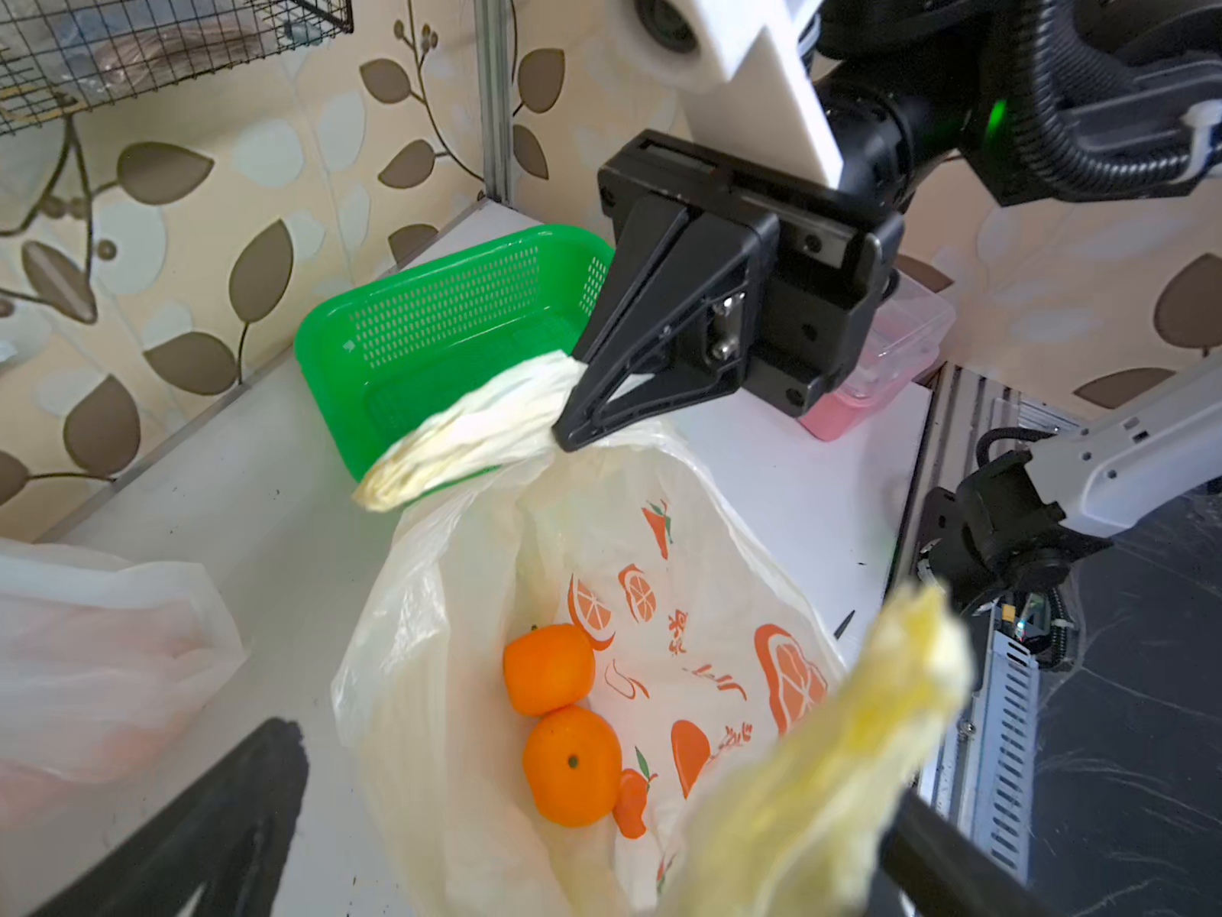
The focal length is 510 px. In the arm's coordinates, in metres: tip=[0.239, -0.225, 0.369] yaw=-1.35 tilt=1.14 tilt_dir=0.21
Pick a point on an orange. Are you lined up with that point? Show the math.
Orange: pixel (573, 753)
Spot straight below the gripper: (541, 853)
Offset right in the picture ≈ 0.019 m
Offset up in the picture ≈ 0.042 m
Picture right, in the arm's axes = (cos(yaw), sin(yaw)) = (cos(-1.35), sin(-1.35)) = (0.219, -0.976)
Picture up, in the arm's axes = (-sin(yaw), cos(yaw)) = (0.976, 0.219)
Move = offset right × picture right + offset up × picture up = 0.019 × (0.219, -0.976) + 0.042 × (0.976, 0.219) = (0.045, -0.009) m
New position = tip + move = (0.239, -0.225) + (0.045, -0.009) = (0.284, -0.234) m
Length of the move = √(0.045² + (-0.009)²) = 0.046 m
Lined up (within 0.02 m)? 0.046 ≥ 0.02, so no
